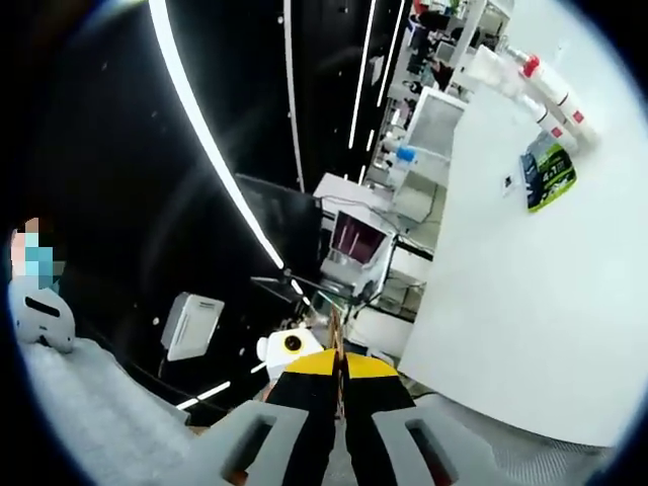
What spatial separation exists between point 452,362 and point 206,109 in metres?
2.52

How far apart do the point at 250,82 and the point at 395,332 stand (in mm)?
3095

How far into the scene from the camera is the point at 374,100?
481.2 centimetres

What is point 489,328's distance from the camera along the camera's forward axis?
251 millimetres

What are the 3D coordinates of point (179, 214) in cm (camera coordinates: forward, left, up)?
(184.2, 172.0, 42.8)

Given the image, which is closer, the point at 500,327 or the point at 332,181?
the point at 500,327

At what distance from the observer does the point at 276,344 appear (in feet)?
0.77

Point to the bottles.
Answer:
(553, 89)

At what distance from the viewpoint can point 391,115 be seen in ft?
15.59

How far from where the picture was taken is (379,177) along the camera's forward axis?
212.63 inches

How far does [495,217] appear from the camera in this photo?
0.34 meters

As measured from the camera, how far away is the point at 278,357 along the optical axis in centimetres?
22.3

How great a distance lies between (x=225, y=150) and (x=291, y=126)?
1.30 m

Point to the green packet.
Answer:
(547, 174)

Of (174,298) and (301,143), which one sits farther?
(301,143)

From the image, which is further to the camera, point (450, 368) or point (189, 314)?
point (189, 314)

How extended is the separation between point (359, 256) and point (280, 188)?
531 millimetres

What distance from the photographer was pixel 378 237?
0.86 m

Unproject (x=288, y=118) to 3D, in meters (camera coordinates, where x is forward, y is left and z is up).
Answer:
(2.747, 0.759, 2.054)
